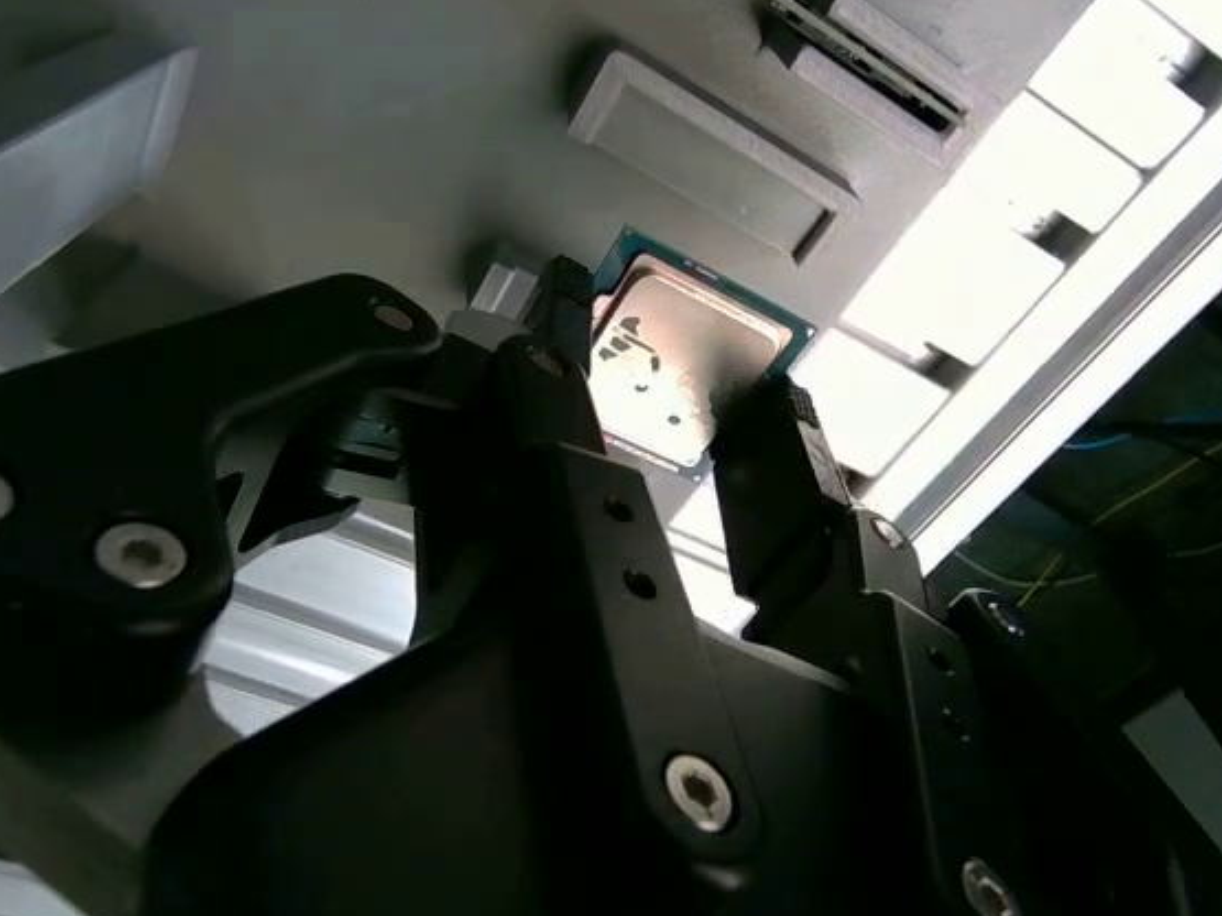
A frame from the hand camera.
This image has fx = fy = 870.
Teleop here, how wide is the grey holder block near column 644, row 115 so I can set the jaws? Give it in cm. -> Roughly 1.8cm.
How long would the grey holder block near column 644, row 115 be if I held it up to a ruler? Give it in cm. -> Around 5.5cm, longest side.
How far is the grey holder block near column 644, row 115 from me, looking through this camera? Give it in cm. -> I'd estimate 16.3cm.
